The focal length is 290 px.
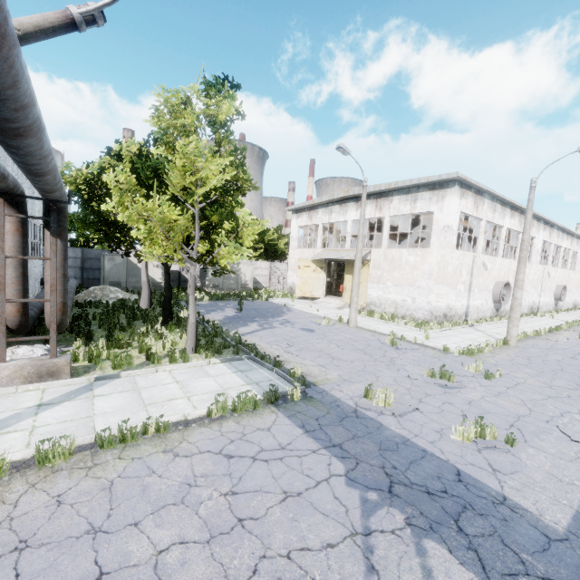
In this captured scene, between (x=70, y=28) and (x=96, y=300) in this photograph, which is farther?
(x=96, y=300)

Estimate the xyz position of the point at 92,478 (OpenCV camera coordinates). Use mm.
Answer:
(-3112, 2983, 4578)

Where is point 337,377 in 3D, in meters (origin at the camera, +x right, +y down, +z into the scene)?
(1.57, 2.88, 9.55)

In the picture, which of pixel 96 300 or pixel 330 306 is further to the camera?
pixel 330 306

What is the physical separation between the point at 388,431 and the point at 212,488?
3959 mm

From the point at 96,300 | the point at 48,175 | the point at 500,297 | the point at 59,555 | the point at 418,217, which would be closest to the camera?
the point at 59,555

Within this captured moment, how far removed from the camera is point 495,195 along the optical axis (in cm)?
2200

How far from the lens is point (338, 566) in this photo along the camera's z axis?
3.50 meters

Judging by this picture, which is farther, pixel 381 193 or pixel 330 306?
pixel 330 306

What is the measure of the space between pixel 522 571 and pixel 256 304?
21667mm

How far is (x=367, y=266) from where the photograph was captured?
24969mm

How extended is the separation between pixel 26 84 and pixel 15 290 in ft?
27.5

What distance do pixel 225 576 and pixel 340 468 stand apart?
251cm

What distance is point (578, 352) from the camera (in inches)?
614

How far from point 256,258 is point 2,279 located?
31853mm

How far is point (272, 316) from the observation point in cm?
1953

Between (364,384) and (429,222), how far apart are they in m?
33.5

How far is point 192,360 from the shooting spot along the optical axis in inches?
401

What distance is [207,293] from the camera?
2714 cm

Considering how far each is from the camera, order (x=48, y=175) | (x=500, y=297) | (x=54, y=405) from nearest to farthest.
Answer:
(x=48, y=175)
(x=54, y=405)
(x=500, y=297)

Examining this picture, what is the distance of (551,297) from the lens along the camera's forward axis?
3431 cm

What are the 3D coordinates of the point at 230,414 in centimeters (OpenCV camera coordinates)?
(-139, 291, 678)

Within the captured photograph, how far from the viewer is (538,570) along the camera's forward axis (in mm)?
3631
